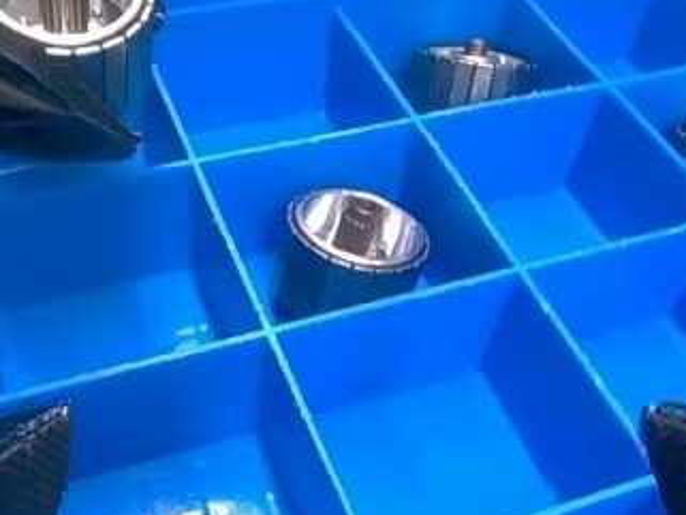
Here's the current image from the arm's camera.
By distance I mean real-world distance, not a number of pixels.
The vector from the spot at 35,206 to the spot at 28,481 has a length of 10.8 centimetres.
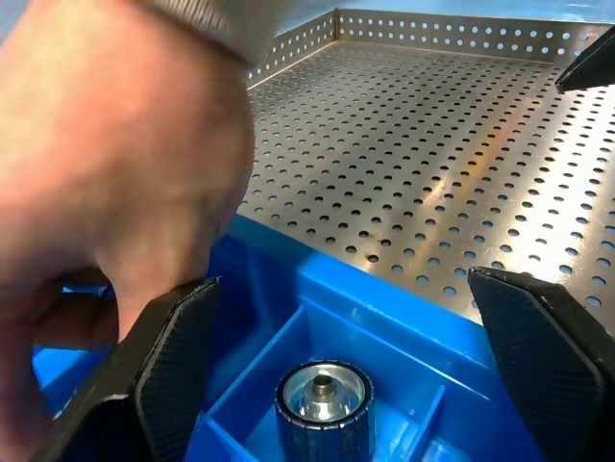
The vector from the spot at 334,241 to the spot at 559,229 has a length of 14.2 centimetres.
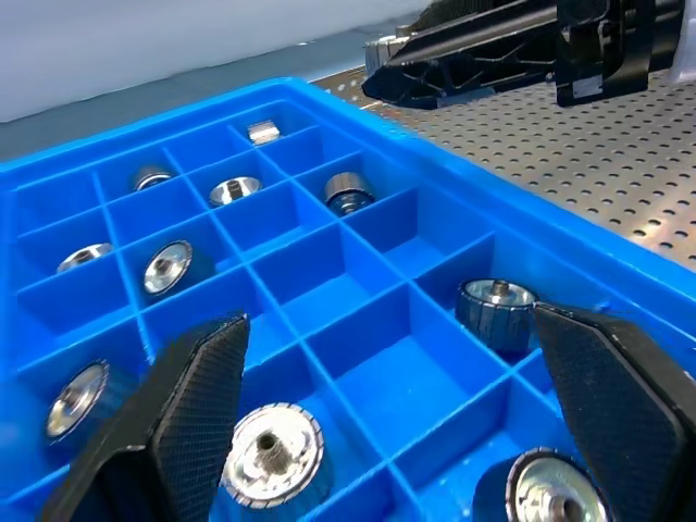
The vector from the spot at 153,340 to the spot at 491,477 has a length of 14.6 centimetres.
